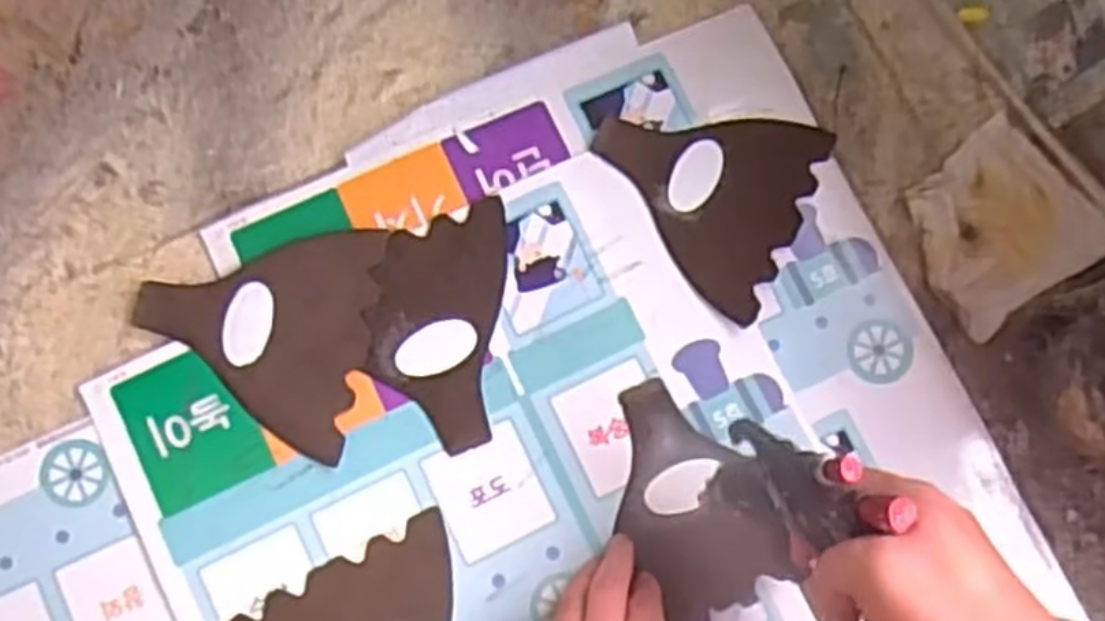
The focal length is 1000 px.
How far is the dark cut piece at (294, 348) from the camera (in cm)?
59.1
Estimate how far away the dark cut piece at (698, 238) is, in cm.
61.8
